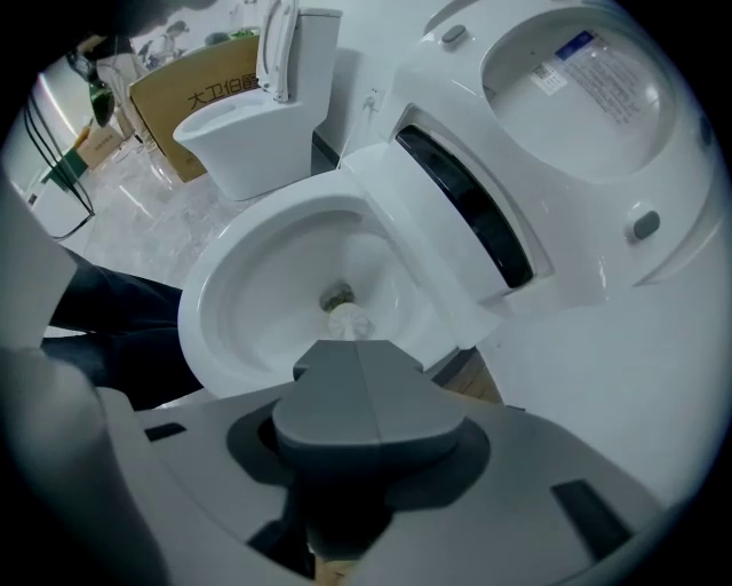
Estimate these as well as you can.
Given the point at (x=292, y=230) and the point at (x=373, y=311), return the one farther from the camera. point at (x=373, y=311)
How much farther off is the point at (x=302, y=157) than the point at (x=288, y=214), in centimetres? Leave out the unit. 35.1
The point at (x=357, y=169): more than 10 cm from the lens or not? Yes.
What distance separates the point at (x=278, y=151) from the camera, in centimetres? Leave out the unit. 53.4
